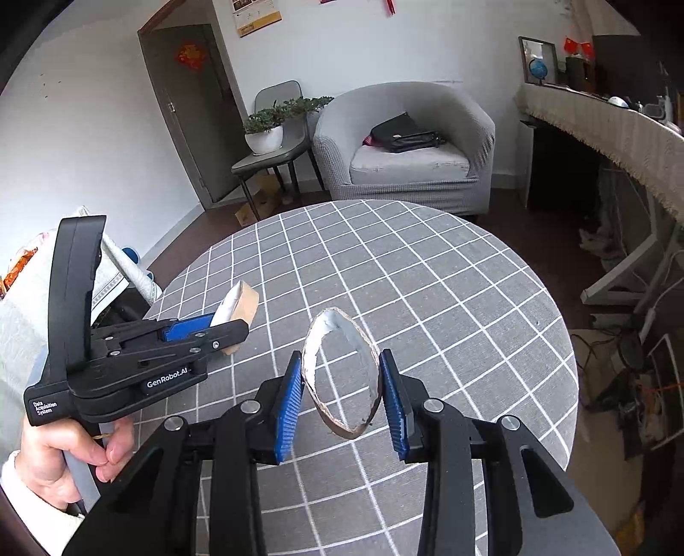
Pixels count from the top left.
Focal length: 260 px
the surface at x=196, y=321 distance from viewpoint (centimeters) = 19.9
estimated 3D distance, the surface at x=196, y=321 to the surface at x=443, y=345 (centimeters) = 20.1
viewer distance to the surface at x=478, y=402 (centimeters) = 14.5
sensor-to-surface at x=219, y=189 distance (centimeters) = 230.5
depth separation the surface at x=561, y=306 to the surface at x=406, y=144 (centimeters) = 27.7
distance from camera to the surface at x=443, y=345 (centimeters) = 18.4
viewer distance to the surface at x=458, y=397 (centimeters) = 15.2
